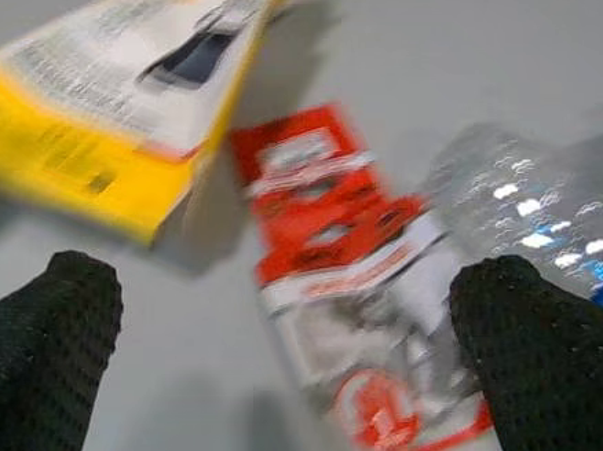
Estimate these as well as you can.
Seen from the camera, point x=404, y=311 lies at a depth of nineteen centimetres.
Seen from the camera, point x=40, y=293 lies at a depth of eight centimetres.
Seen from the camera, point x=193, y=274 lies at a depth of twenty centimetres.
Seen from the camera, point x=282, y=239 lies at a depth of twenty-one centimetres.
Seen from the camera, point x=489, y=153 lies at a depth of twenty centimetres.
Seen from the camera, point x=328, y=384 lies at a depth of seventeen centimetres.
Measured point to point, point x=282, y=239 and point x=193, y=274 are four centimetres apart.
Point x=404, y=311 lies at a distance from point x=328, y=384 of about four centimetres.
